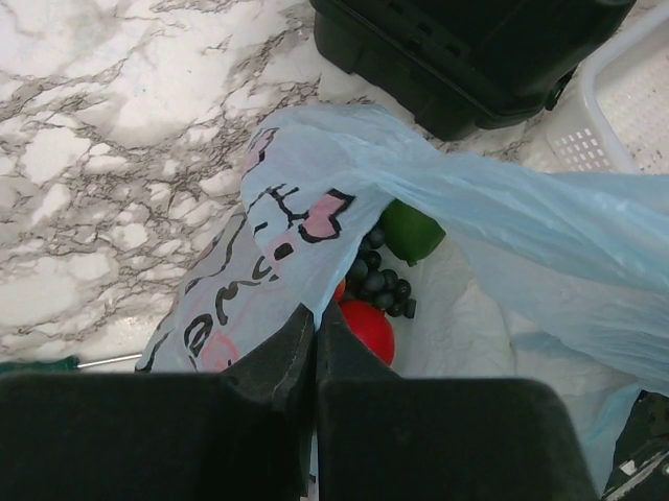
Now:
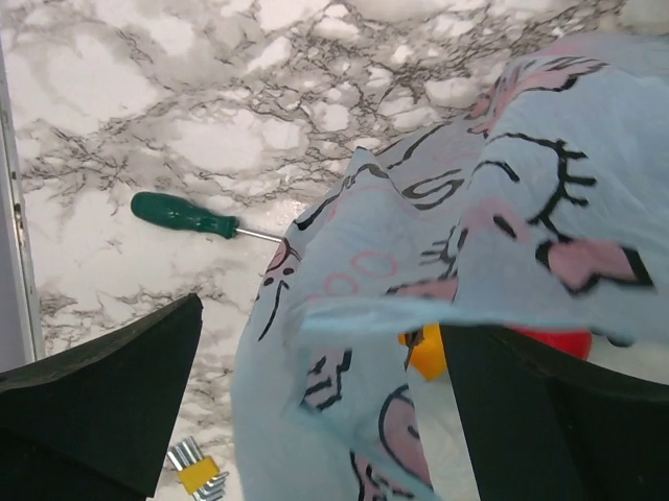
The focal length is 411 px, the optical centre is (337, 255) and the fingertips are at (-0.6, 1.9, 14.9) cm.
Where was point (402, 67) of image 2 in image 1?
[175, 176]
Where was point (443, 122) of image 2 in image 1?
[227, 208]
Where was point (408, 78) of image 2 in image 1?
[183, 184]
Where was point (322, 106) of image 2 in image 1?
[119, 230]
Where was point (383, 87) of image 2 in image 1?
[165, 197]
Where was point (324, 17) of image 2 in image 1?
[90, 157]
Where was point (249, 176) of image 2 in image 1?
[72, 314]
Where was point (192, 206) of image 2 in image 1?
[22, 364]
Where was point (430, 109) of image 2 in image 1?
[211, 201]
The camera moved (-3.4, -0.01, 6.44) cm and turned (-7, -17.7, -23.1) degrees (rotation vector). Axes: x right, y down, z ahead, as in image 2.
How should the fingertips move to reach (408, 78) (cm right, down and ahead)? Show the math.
Match in image 1: (183, 184)
Lens distortion: small
Without the rotation = (183, 184) rotated by (7, 17.7, 23.1) degrees = (359, 108)
Shift in x = 359 - 408 = -49 px
Pixels from centre = 359 - 337 = 22 px
Depth = (focal length * move right - pixels from centre * move ahead) / shift = (411 * (-3.4) - 22 * 6.44) / (-49) = (-1397.4 - 141.68) / (-49) = -1539.08 / (-49) = 31.4 cm
Right of the camera = (x - centre x) * depth / focal length = (408 - 337) * 31.4 / 411 = 5.4 cm
Down from the camera = (y - centre y) * depth / focal length = (78 - 255) * 31.4 / 411 = -13.5 cm
From the fingertips = (right, down, depth) - fingertips = (5.4, -13.5, 31.4) - (-0.6, 1.9, 14.9) = (6.0, -15.4, 16.5) cm
Would the fingertips close on that exact spot? no
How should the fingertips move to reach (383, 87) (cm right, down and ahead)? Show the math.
Match in image 1: (165, 197)
Lens distortion: small
Without the rotation = (165, 197) rotated by (7, 17.7, 23.1) degrees = (339, 115)
Shift in x = 339 - 383 = -44 px
Pixels from centre = 339 - 337 = 2 px
Depth = (focal length * move right - pixels from centre * move ahead) / shift = (411 * (-3.4) - 2 * 6.44) / (-44) = (-1397.4 - 12.88) / (-44) = -1410.28 / (-44) = 32.1 cm
Right of the camera = (x - centre x) * depth / focal length = (383 - 337) * 32.1 / 411 = 3.6 cm
Down from the camera = (y - centre y) * depth / focal length = (87 - 255) * 32.1 / 411 = -13.1 cm
From the fingertips = (right, down, depth) - fingertips = (3.6, -13.1, 32.1) - (-0.6, 1.9, 14.9) = (4.2, -15.0, 17.2) cm
Would the fingertips close on that exact spot? no
